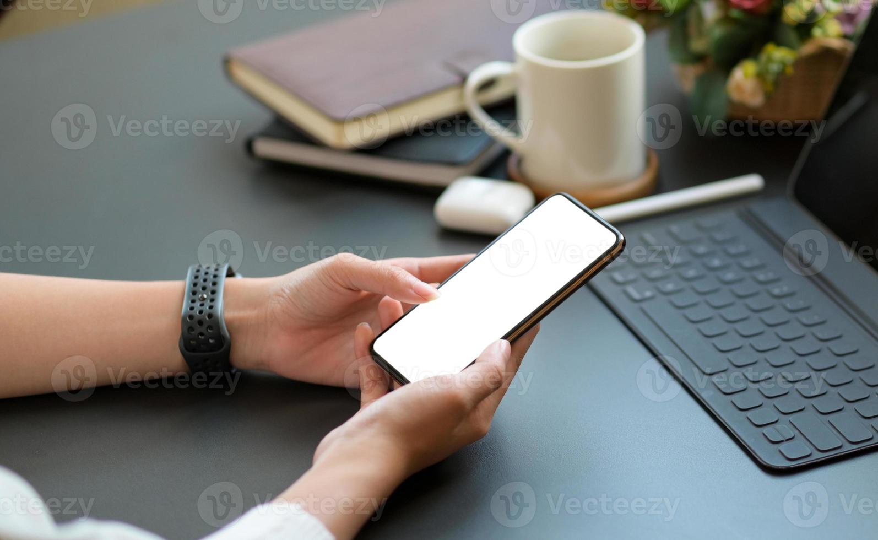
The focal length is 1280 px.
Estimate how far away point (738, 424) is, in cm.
64.4
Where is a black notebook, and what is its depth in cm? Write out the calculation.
Pixel: (395, 155)
Opposite edges: (250, 152), (500, 149)
Size in the image = √((500 − 250)² + (152 − 149)²) = 250 px
Physical size ≈ 16.4 cm
Distance from the camera = focal length × physical size ÷ size in the image = 1280 × 16.4 ÷ 250 = 84.0 cm
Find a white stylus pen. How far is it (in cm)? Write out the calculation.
Pixel: (682, 198)
Opposite edges: (598, 214), (763, 181)
Size in the image = √((763 − 598)² + (214 − 181)²) = 168 px
Physical size ≈ 10.4 cm
Distance from the camera = focal length × physical size ÷ size in the image = 1280 × 10.4 ÷ 168 = 79.2 cm
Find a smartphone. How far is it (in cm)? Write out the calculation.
Pixel: (499, 290)
Opposite edges: (384, 369), (601, 220)
Size in the image = √((601 − 384)² + (369 − 220)²) = 263 px
Physical size ≈ 13.7 cm
Distance from the camera = focal length × physical size ÷ size in the image = 1280 × 13.7 ÷ 263 = 66.7 cm
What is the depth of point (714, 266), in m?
0.737
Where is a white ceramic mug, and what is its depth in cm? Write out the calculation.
Pixel: (573, 99)
Opposite edges: (570, 11), (574, 190)
Size in the image = √((574 − 570)² + (190 − 11)²) = 179 px
Physical size ≈ 11.1 cm
Distance from the camera = focal length × physical size ÷ size in the image = 1280 × 11.1 ÷ 179 = 79.4 cm
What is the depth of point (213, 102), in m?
0.946
